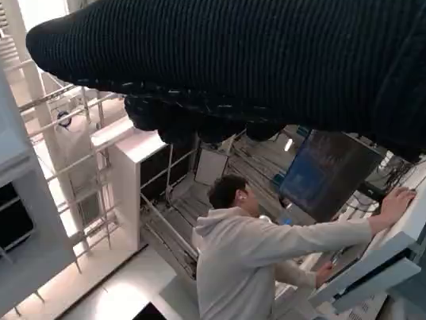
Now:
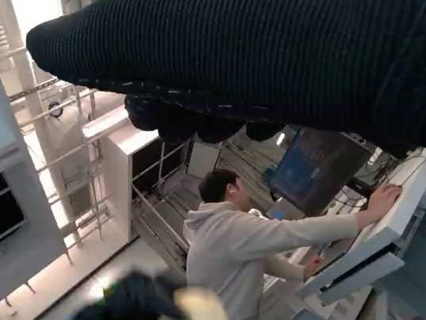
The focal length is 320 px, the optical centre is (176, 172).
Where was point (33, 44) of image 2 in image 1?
on the gripper
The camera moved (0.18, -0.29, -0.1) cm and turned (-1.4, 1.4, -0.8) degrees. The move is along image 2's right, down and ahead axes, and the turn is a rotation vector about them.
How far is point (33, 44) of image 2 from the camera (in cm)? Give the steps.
In image 1: it moves with the camera, so can't triangulate
Depth ≈ 8.8 cm
